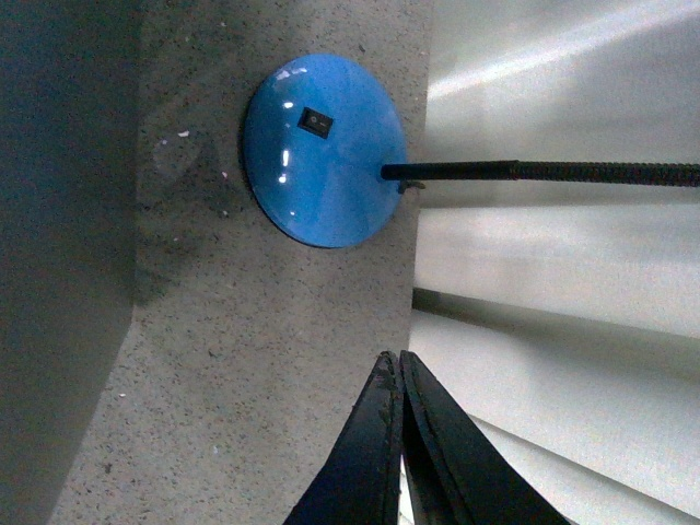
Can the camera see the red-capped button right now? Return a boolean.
False

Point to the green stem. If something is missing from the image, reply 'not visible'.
not visible

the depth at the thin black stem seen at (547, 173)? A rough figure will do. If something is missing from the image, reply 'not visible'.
From where the picture was taken, the thin black stem seen at (547, 173) is about 224 mm away.

